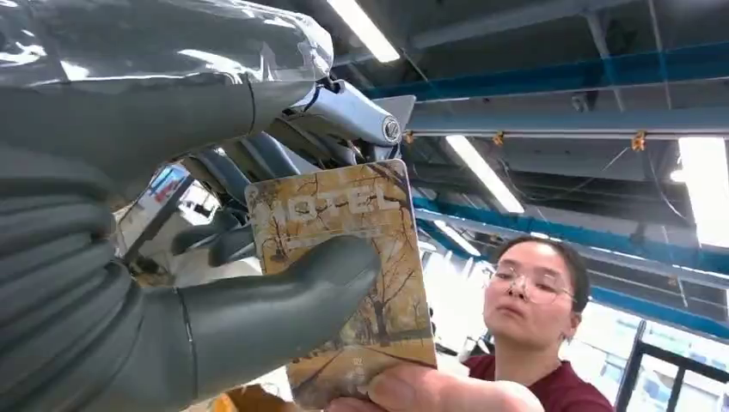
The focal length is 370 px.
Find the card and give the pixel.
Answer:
[395, 296]

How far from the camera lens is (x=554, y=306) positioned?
562 mm

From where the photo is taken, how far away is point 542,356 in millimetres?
572
